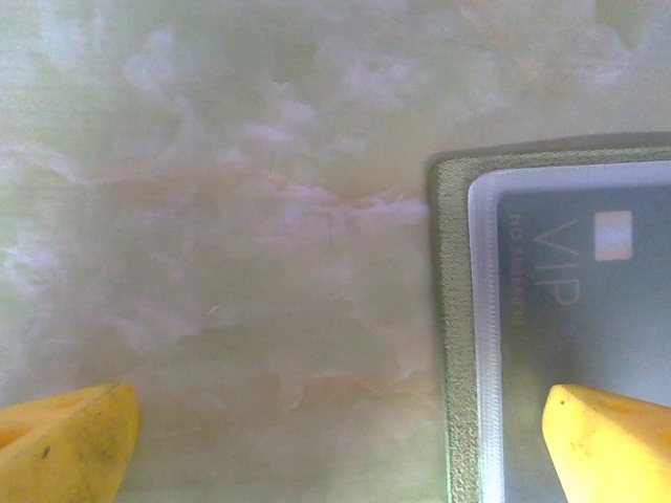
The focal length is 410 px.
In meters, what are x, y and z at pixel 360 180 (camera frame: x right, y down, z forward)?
(0.006, -0.016, 0.096)

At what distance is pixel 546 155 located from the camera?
0.099m

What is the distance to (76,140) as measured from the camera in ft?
0.298

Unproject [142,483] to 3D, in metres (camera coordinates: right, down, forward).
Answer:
(-0.046, 0.055, 0.097)

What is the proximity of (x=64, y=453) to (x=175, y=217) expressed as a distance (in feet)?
0.163

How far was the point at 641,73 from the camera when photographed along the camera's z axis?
0.100 metres

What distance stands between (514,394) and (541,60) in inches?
3.22

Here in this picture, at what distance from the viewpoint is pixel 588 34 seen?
99 mm

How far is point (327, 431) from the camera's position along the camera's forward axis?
99 mm

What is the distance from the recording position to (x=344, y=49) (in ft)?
0.309

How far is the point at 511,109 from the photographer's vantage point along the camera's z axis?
98mm

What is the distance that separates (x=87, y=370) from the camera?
0.309ft

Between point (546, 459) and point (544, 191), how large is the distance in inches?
2.66

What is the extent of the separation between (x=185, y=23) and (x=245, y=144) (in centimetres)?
3.0

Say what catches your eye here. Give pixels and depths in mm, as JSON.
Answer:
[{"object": "holder", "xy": [453, 345], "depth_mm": 100}, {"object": "grey VIP card", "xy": [587, 303], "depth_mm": 100}]
